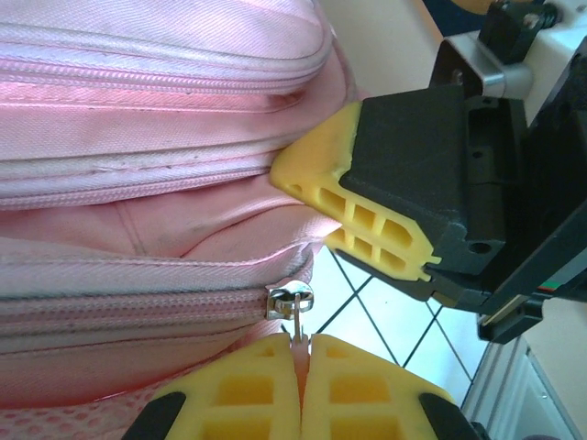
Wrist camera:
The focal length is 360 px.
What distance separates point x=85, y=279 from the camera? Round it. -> Estimated at 8cm.
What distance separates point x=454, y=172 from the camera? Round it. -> Estimated at 10cm.
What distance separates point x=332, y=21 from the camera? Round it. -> Estimated at 56cm.
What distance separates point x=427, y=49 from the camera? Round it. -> Estimated at 50cm.
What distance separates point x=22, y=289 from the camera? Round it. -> Estimated at 8cm.
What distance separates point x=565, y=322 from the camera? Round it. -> Estimated at 54cm.
